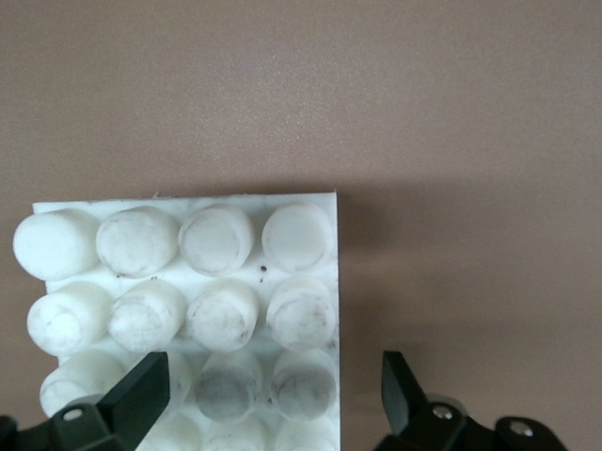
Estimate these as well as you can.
(1) If you measured straight from the spot at pixel (46, 393) to the spot at pixel (413, 295) with a ruler, what would you get (cm)?
Solution: 15.3
(2) I want to know how far the spot at pixel (413, 295) is from the camera. I need it in cm.
Solution: 16.2
(3) what is distance between the spot at pixel (136, 238) and the spot at pixel (361, 181)
I need it in cm.
Solution: 9.2
